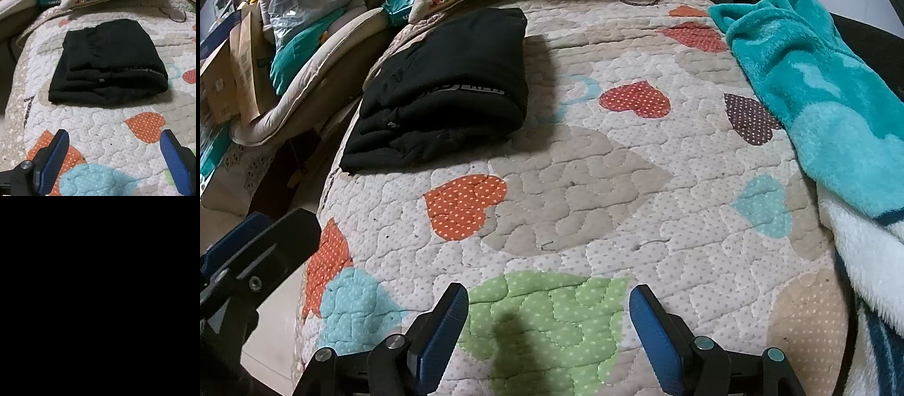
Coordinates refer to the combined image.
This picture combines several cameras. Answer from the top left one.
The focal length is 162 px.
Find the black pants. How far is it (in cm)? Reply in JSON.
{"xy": [108, 64], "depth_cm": 23.1}
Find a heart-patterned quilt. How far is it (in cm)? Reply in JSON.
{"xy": [168, 111], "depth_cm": 25.5}
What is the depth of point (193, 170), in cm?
6.9
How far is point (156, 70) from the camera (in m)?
0.24
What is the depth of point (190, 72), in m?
0.33
